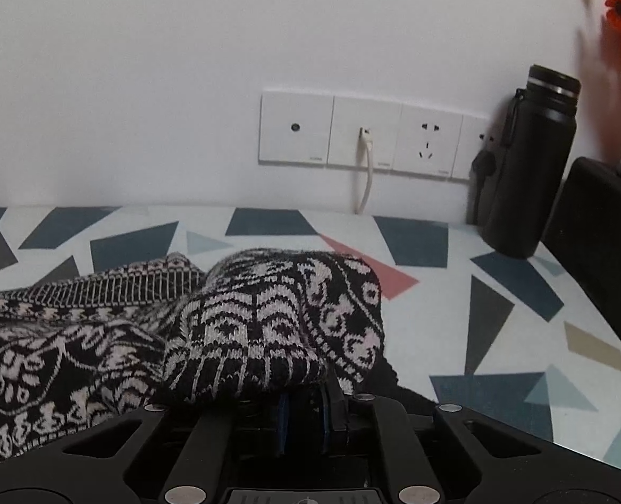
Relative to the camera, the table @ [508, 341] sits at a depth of 13.4 in.
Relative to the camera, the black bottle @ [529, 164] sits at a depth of 16.9 in.
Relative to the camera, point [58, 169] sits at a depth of 18.8 in.
